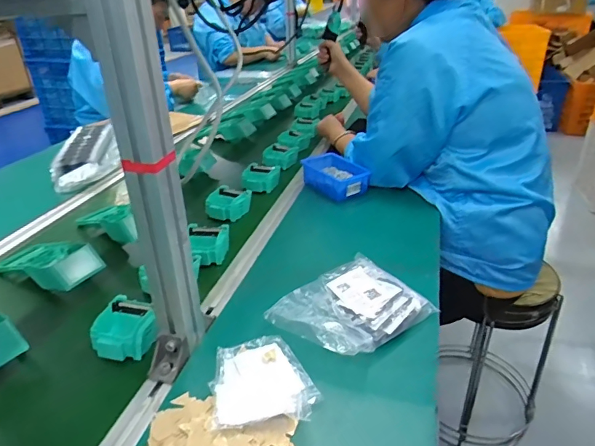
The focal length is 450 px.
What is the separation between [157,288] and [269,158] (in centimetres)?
63.1

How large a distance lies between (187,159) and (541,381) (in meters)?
1.173

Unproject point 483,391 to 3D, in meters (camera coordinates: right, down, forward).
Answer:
(0.556, 0.503, 1.342)

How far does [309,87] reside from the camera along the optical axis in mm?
1823

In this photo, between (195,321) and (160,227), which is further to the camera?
(195,321)

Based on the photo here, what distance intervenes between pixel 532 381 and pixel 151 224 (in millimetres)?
1259

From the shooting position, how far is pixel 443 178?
0.938 meters

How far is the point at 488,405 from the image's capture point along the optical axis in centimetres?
133.2

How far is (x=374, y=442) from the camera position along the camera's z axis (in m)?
0.482

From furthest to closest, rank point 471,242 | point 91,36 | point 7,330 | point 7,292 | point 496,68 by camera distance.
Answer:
point 471,242
point 496,68
point 7,292
point 7,330
point 91,36

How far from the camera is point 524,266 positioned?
92.4 cm

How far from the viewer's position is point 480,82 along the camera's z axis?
83.0 cm

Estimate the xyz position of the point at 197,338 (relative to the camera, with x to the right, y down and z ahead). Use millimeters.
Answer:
(-127, 146, 572)

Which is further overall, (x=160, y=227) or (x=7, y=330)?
(x=7, y=330)

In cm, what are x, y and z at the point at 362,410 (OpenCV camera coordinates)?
(7.4, 21.4, 51.4)

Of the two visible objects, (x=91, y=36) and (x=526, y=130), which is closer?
(x=91, y=36)

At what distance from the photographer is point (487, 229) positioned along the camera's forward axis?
0.903 meters

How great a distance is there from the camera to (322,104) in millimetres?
1530

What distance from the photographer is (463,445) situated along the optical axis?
47.99 inches

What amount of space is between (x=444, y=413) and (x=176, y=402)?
0.984 meters

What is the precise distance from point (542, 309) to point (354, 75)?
81.7 centimetres

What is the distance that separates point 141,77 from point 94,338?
0.346 meters

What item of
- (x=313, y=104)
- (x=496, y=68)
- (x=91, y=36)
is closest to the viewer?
(x=91, y=36)
